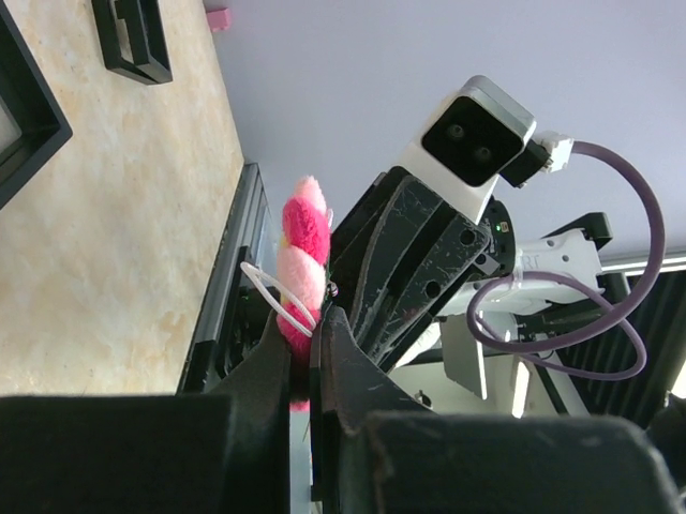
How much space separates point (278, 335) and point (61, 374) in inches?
6.08

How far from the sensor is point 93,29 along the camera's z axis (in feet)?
0.92

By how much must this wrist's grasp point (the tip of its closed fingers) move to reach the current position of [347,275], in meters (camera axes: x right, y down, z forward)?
(0.013, -0.010, 0.089)

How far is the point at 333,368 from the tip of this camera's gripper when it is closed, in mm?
53

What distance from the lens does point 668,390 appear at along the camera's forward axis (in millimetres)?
3281

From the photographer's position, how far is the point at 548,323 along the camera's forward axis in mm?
517

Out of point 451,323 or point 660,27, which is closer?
point 660,27

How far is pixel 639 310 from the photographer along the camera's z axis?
346.7 cm

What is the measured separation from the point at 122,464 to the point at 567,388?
16.132ft

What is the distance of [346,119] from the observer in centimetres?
71.8

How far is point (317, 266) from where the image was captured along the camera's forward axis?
120 mm

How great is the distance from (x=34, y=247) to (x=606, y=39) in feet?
2.45

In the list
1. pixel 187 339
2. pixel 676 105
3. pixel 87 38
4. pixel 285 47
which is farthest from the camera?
pixel 676 105

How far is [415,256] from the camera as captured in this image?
0.758 feet

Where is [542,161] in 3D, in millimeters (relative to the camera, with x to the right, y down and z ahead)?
(101, -49, 242)

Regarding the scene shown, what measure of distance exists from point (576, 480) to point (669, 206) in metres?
0.97

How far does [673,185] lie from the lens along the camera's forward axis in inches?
31.82

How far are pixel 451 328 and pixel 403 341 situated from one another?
99.9 centimetres

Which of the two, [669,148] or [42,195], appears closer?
[42,195]

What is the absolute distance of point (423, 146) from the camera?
256 millimetres

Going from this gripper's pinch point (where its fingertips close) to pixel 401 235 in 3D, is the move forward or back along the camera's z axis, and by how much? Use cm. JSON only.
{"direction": "forward", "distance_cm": 8.2}

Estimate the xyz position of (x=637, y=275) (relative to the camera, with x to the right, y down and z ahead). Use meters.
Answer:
(0.568, 0.036, 0.934)

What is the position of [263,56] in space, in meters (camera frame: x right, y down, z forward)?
(-0.116, -0.288, 0.656)

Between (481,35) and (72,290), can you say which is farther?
(481,35)

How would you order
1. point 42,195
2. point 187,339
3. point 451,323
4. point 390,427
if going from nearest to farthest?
point 390,427 < point 42,195 < point 187,339 < point 451,323

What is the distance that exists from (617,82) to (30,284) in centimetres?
78.7

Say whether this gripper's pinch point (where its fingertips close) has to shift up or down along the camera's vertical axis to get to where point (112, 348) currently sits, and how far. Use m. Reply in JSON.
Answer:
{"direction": "down", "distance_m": 0.033}
